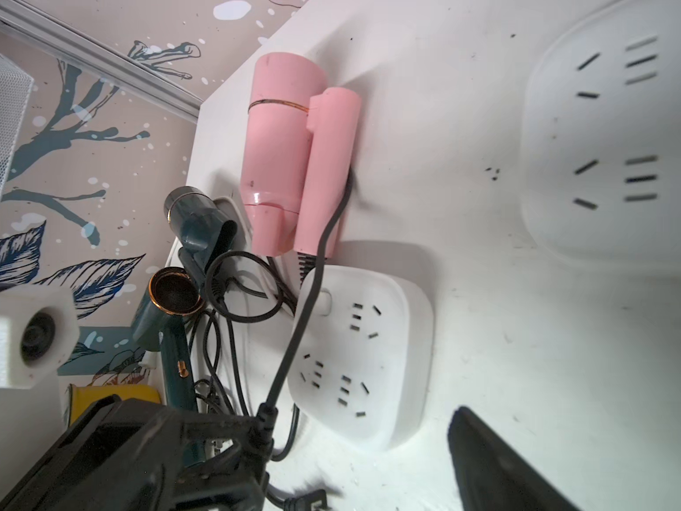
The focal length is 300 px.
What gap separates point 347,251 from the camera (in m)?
0.242

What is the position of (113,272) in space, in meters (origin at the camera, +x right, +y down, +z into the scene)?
(-0.452, 0.031, 0.551)

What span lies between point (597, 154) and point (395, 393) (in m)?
0.131

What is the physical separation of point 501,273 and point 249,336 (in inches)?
9.96

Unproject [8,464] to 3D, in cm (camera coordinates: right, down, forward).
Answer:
(-13.4, 7.8, 10.9)

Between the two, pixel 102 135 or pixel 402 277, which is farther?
pixel 102 135

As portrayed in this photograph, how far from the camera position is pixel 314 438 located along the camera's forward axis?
23.2cm

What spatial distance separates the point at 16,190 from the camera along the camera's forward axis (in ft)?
1.483

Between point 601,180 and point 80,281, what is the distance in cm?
71.1

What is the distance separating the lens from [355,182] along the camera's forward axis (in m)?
0.249

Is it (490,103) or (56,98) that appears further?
(56,98)

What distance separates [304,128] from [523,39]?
0.499 feet

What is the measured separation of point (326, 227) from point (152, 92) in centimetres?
58.8

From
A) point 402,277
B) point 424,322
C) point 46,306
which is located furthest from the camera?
point 402,277

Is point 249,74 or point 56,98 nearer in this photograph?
point 249,74

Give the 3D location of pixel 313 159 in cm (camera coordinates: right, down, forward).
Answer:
(-2.3, -7.2, 23.6)

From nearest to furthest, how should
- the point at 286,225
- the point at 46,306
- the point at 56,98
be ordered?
the point at 46,306 → the point at 286,225 → the point at 56,98

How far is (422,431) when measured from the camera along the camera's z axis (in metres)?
0.179

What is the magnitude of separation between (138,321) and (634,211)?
0.482 meters

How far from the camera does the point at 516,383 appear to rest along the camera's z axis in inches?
5.97

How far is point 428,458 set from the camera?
0.174 metres

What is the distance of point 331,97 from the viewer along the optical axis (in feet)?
0.760

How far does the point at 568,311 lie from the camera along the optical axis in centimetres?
14.4
